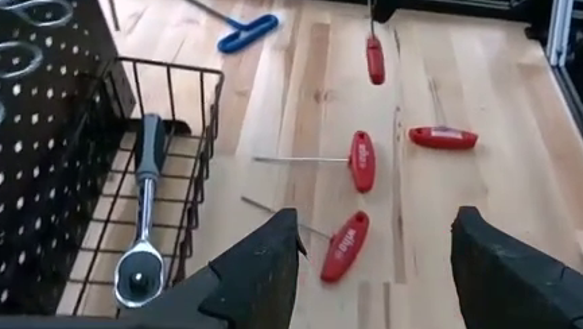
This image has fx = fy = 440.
Question: Could you estimate how far the point at [334, 264] is from the camera?
Answer: 37.7 centimetres

Question: I want to know how far the point at [449, 246] is from the point at [428, 49].
Answer: 31.6 centimetres

Question: farther from camera: the point at [397, 109] or the point at [449, 246]?
Answer: The point at [397, 109]

Question: distance from camera to the point at [252, 122]?
Answer: 50.0 centimetres

